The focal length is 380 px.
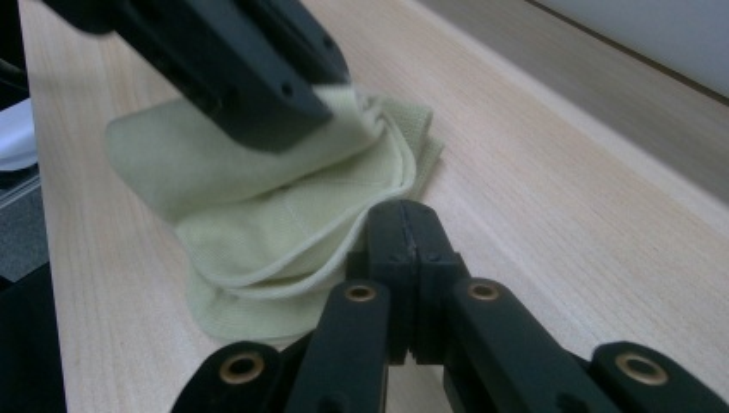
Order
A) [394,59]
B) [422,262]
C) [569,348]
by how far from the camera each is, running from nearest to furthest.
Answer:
[422,262]
[569,348]
[394,59]

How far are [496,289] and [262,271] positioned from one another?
0.194 feet

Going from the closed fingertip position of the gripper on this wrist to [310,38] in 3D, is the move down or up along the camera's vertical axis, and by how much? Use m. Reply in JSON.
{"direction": "up", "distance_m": 0.046}

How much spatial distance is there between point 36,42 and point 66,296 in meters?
0.198

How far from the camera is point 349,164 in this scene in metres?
0.103

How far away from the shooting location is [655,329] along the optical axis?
0.099 m

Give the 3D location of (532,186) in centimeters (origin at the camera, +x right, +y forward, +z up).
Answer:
(5.7, 12.6, 0.7)

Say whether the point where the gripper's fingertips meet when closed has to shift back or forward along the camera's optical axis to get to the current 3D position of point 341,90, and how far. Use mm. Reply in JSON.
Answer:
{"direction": "back", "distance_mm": 21}

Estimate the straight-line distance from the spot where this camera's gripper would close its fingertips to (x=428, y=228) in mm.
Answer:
30

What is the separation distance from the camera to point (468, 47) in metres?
0.164

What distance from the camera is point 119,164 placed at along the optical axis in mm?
95

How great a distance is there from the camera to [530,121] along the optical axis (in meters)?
0.139

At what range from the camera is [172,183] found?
110 mm

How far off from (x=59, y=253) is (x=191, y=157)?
92mm

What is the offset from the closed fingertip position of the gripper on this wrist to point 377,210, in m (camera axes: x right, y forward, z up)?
(-0.006, -0.022, 0.005)

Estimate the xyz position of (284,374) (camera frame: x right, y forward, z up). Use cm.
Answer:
(-1.1, 5.3, -2.4)

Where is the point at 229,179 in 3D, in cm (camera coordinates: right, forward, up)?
(-4.0, 11.2, 0.8)

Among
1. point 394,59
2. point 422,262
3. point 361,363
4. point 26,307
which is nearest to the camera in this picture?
point 361,363

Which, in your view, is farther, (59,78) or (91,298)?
(59,78)

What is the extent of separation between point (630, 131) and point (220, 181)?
13.8cm

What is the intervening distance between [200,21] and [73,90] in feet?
0.626

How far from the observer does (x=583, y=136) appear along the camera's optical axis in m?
0.132

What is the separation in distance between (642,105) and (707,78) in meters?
0.020

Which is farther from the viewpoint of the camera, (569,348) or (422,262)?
(569,348)

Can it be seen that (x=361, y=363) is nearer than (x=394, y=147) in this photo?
Yes

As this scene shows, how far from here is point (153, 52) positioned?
0.243 feet

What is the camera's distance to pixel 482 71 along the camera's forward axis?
0.156 meters
